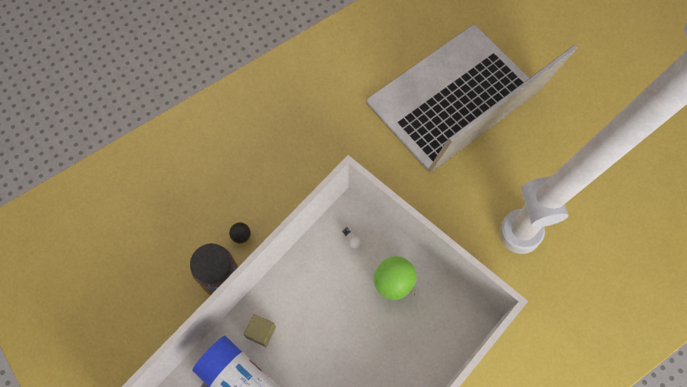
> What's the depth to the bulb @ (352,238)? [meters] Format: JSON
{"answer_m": 1.25}
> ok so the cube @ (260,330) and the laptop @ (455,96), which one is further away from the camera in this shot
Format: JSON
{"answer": "laptop"}
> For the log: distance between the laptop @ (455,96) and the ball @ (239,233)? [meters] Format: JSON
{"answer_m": 0.52}
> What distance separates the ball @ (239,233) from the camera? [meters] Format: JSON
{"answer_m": 1.25}
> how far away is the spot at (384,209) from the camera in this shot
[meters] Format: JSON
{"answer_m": 1.26}
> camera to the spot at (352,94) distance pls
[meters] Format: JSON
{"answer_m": 1.39}
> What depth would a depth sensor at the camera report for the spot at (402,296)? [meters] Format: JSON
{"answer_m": 1.19}
